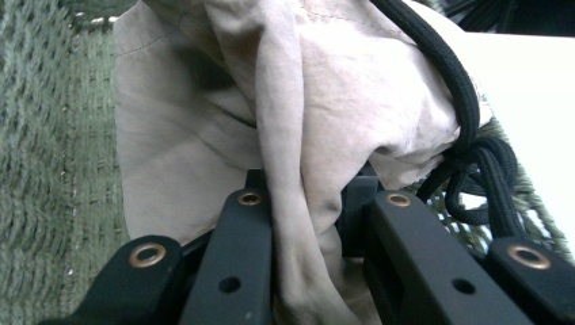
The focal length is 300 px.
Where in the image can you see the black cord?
(468,149)

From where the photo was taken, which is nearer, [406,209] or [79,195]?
[406,209]

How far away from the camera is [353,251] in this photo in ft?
0.27

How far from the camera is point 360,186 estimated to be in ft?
0.26

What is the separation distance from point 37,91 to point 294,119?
196 mm

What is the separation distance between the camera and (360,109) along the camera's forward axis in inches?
3.30

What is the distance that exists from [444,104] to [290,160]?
0.06 metres

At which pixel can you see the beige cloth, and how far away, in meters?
[284, 122], 0.074 meters

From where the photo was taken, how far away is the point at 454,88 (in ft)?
0.32

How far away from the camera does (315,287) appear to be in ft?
0.22

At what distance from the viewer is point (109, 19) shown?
0.25 metres

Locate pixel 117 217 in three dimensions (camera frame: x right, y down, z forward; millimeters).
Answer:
(-113, 36, 193)

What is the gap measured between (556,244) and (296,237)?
15.7 centimetres

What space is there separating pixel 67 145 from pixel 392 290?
0.742 ft

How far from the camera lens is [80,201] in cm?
19.1

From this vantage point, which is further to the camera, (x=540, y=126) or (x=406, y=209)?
(x=540, y=126)

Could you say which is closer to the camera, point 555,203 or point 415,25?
point 415,25

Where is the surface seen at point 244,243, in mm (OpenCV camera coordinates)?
(-9, 17, 62)

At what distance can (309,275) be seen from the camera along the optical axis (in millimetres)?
68
